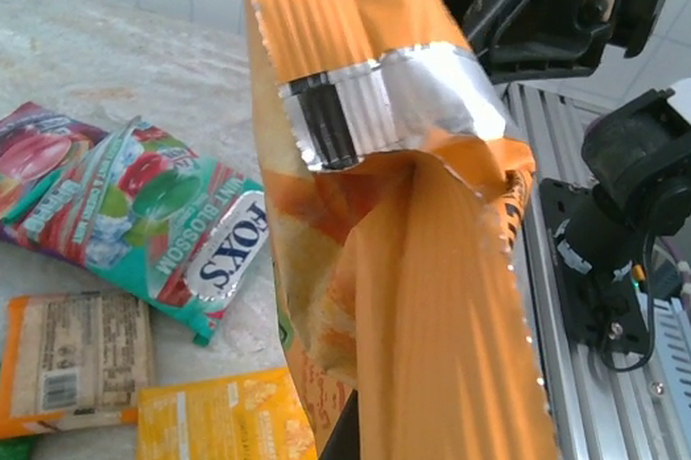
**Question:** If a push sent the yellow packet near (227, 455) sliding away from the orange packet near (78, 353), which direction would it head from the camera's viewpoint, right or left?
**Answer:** right

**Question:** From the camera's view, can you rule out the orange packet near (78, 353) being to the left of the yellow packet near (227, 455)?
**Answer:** no

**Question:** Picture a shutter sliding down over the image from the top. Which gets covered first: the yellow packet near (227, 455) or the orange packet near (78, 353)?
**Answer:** the orange packet

